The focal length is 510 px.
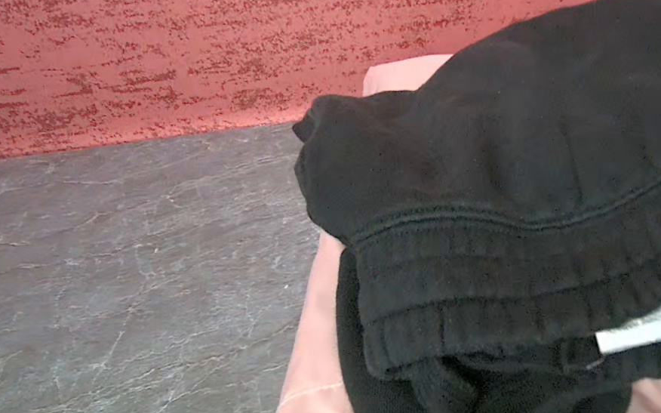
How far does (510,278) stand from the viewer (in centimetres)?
15.8

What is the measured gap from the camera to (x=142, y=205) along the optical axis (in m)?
0.426

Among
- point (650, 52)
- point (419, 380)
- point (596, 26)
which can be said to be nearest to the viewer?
point (419, 380)

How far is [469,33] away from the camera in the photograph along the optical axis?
16.94 inches

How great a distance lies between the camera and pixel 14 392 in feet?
1.009

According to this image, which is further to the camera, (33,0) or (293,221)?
(33,0)

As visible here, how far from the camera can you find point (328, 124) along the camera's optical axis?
0.234 metres

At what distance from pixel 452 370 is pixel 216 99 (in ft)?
1.348

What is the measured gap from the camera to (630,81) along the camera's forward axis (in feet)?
0.610

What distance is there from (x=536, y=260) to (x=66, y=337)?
279mm

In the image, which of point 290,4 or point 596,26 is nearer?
point 596,26

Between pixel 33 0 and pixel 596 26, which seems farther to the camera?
pixel 33 0

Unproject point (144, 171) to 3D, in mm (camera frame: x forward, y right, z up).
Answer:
(467, -147, 27)

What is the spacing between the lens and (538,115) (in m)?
0.199

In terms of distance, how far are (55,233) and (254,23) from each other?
21.7cm

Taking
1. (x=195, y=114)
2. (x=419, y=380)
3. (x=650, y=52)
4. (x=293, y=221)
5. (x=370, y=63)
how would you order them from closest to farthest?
(x=419, y=380)
(x=650, y=52)
(x=293, y=221)
(x=370, y=63)
(x=195, y=114)

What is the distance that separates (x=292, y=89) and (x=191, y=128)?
10.5 cm

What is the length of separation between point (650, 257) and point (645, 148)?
43mm

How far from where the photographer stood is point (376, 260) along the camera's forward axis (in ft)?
0.587

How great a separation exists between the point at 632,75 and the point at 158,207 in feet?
1.113

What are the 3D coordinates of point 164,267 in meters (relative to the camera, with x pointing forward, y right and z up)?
(0.357, -0.101, -0.037)

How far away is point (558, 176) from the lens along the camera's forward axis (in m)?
0.177

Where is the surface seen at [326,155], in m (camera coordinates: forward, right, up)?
(0.218, 0.000, 0.020)
